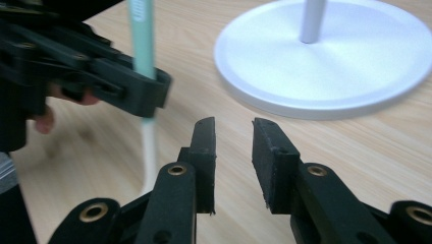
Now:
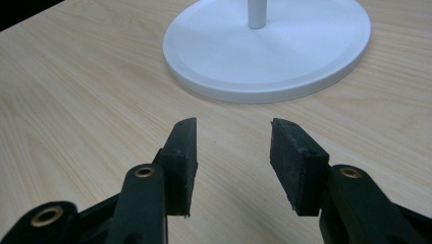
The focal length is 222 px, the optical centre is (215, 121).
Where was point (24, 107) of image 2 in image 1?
[83, 110]
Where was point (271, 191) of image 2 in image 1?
hidden
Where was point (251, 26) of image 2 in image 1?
[302, 41]
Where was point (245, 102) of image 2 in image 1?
[302, 117]
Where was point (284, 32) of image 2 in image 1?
[339, 47]
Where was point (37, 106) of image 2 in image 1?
[94, 110]
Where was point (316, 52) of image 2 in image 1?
[376, 70]
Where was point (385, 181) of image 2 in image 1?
out of view
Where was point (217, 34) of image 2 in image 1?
[268, 47]
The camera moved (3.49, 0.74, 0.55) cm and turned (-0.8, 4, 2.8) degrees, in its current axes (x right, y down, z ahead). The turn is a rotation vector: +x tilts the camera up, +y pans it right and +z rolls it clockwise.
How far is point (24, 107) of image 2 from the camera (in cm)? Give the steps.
Match in image 1: (83, 110)
Lens distortion: small
Without the rotation = (83, 110) rotated by (0.8, -4, -2.8) degrees = (61, 113)
Shift in x = 61 - 24 = 37 px
Pixels from centre = 61 - 215 = -154 px
Depth = (focal length * move right - pixels from centre * move ahead) / shift = (222 * 3.49 - (-154) * 0.55) / 37 = (774.78 - (-84.7)) / 37 = 859.48 / 37 = 23.2 cm
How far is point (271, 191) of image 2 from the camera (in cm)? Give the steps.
Match in image 1: hidden, so can't triangulate
Depth: about 13.7 cm
